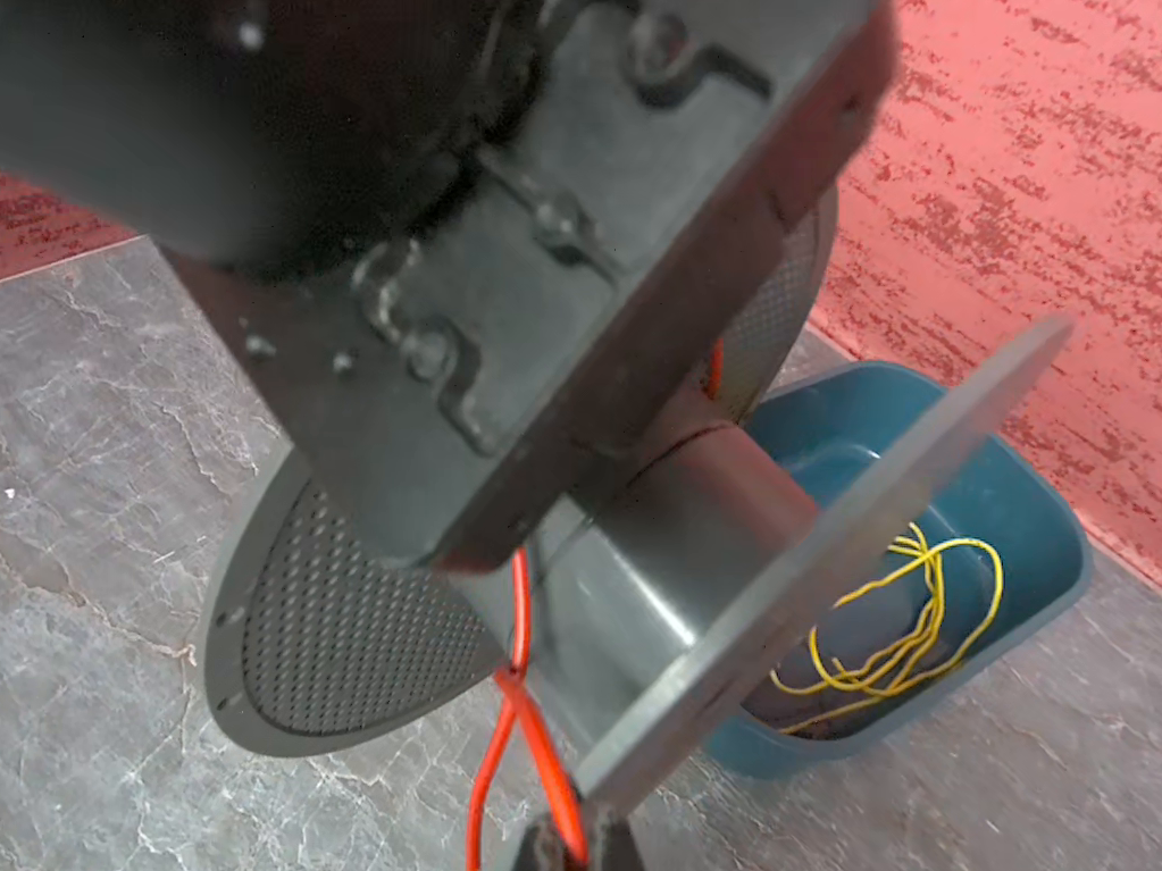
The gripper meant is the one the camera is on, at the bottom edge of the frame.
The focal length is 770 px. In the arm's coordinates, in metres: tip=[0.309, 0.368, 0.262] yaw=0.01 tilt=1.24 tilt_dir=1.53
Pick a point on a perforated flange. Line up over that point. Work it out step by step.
Perforated flange: pixel (335, 644)
Spot straight below the gripper: (556, 867)
Offset right in the picture ≈ -0.041 m
Offset up in the picture ≈ 0.057 m
Picture right, in the arm's axes = (cos(yaw), sin(yaw)) = (cos(0.01), sin(0.01)) = (1.000, 0.010)
Picture up, in the arm's axes = (-sin(yaw), cos(yaw)) = (-0.010, 1.000)
Move = offset right * picture right + offset up * picture up = -0.041 * (1.000, 0.010) + 0.057 * (-0.010, 1.000) = (-0.042, 0.057) m
Goal = tip + move = (0.309, 0.368) + (-0.042, 0.057) = (0.267, 0.425) m
Length of the move = sqrt((-0.042)^2 + 0.057^2) = 0.071 m
Lined up to begin with (within 0.02 m)? 0.071 >= 0.02, so no
